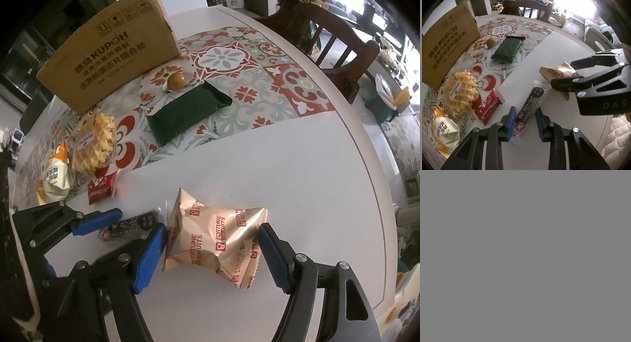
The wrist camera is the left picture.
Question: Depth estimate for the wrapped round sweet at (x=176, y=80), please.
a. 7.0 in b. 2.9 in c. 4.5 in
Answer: a

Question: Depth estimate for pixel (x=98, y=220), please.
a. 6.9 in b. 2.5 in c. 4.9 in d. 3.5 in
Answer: c

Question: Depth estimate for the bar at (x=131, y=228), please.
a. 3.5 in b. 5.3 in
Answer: b

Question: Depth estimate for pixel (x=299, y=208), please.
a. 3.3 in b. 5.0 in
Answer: b

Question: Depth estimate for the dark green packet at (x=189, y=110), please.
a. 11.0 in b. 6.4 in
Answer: b

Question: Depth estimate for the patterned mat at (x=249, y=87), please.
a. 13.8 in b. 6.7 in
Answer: b

